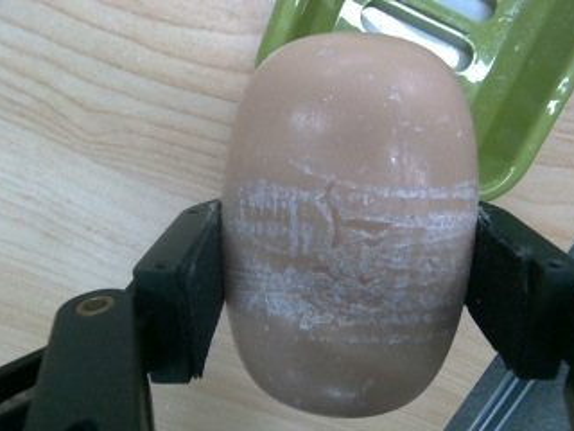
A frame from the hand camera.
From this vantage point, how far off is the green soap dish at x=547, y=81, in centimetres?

11.4 centimetres

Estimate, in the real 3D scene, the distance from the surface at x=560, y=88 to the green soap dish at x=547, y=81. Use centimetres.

0.5 centimetres

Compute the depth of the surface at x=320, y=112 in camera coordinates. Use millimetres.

65 millimetres

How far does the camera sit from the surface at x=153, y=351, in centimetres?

7.1 centimetres

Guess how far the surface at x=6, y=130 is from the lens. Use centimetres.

15.8 centimetres

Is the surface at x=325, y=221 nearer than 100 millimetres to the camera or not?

yes

